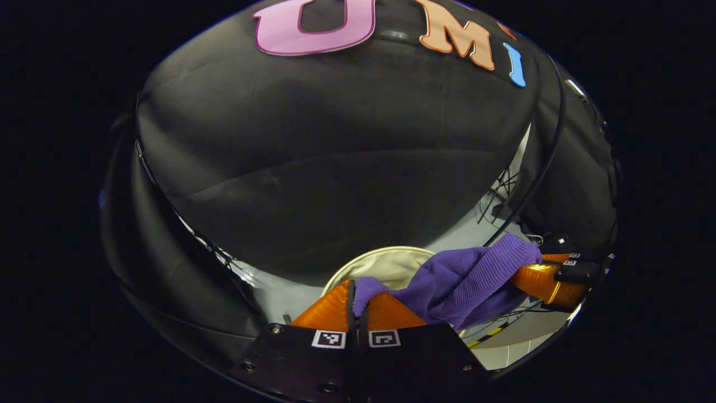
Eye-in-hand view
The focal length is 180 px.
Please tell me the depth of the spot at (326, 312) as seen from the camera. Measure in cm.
8.8 cm or so.
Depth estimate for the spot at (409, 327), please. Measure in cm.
The camera is 7.0 cm from the spot at (409, 327).
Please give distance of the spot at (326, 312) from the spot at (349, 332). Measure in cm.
~2.5 cm
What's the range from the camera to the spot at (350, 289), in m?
It's 0.122 m away.
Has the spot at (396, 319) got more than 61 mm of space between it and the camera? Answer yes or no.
Yes
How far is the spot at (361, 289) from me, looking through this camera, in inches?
I'd say 4.7 in.
